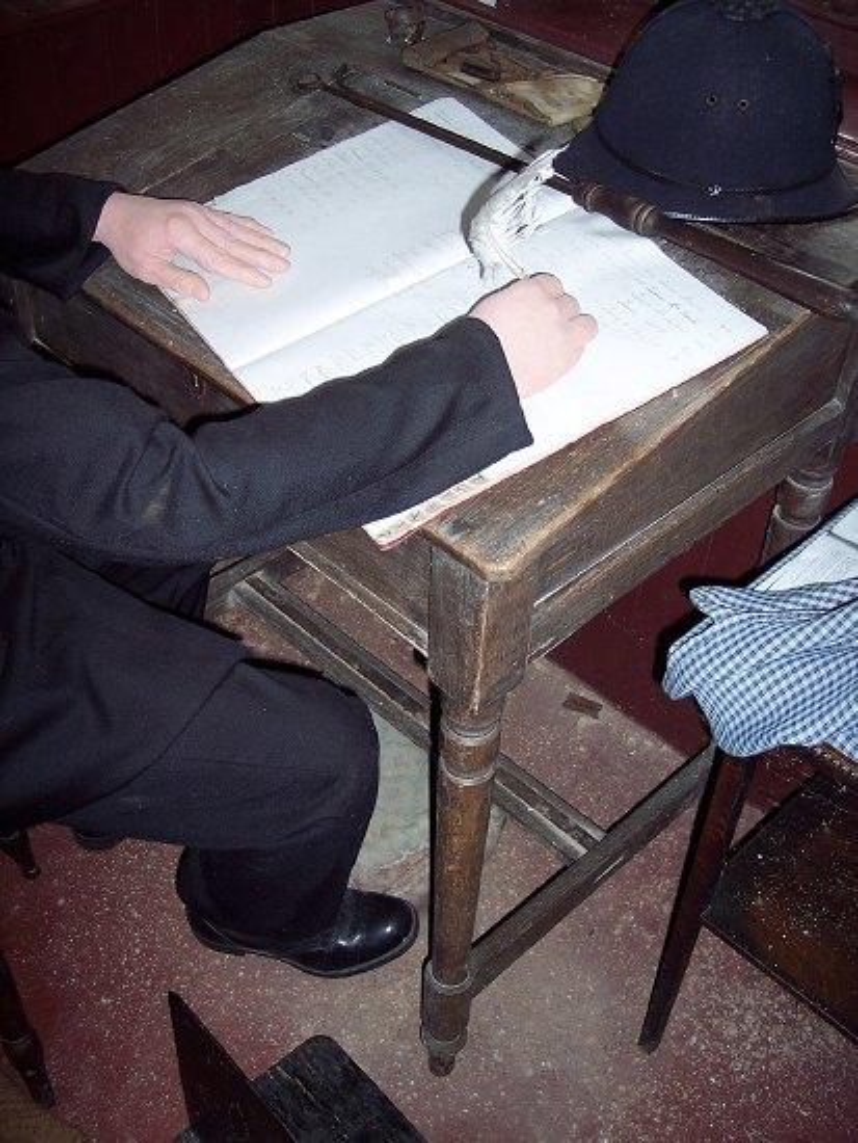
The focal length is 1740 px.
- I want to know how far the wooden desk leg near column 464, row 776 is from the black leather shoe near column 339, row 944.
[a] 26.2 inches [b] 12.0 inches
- a
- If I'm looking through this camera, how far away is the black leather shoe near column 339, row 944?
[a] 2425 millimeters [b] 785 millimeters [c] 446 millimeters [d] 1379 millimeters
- a
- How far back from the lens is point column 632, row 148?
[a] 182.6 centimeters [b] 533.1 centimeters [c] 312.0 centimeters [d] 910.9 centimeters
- a
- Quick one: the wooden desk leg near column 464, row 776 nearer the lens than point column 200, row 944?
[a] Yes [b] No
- a
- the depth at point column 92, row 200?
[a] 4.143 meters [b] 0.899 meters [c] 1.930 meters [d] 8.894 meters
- c
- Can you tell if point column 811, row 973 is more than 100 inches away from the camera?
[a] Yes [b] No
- b
